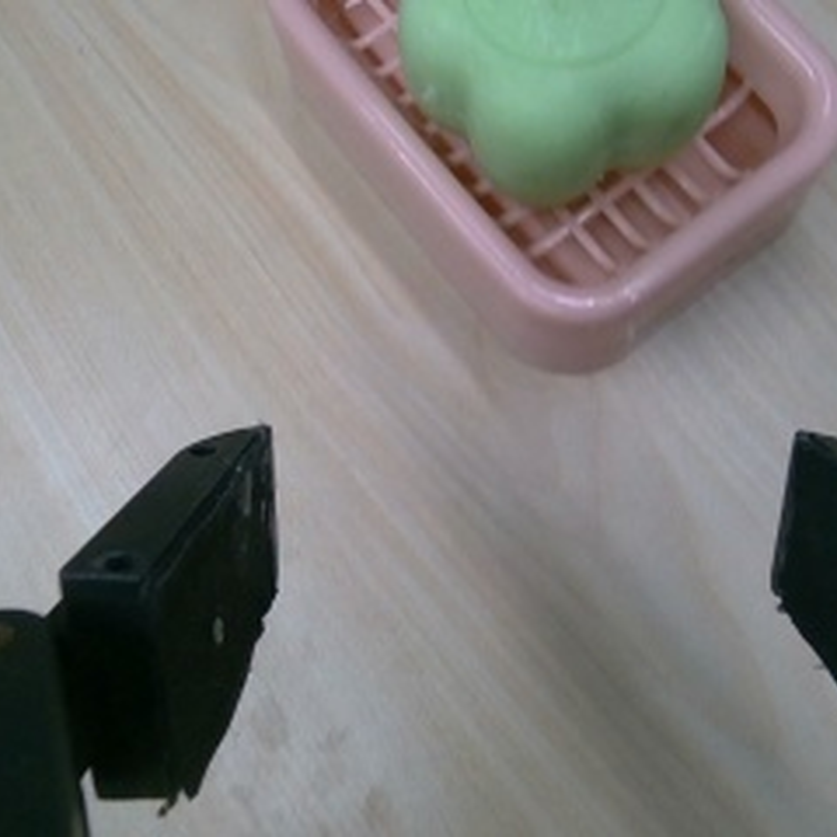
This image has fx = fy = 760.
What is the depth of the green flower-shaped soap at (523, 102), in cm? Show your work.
True span ≈ 5.7 cm
Edge pixels: (420, 102), (713, 102)
Apparent span = 713 − 420 = 293 px
Distance from the camera = focal length × true span / apparent span = 760 × 5.7 / 293 = 14.8 cm
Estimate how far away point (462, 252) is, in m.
0.162
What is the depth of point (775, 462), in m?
0.172
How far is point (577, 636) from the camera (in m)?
0.167
